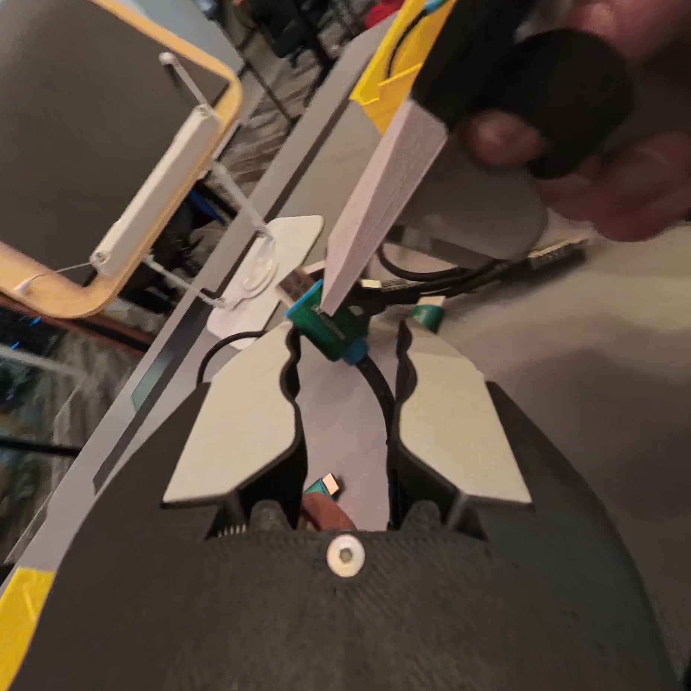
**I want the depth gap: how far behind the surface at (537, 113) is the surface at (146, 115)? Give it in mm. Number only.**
256

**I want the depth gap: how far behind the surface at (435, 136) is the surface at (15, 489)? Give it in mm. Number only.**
2635

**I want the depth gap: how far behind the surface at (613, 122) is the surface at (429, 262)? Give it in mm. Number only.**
207

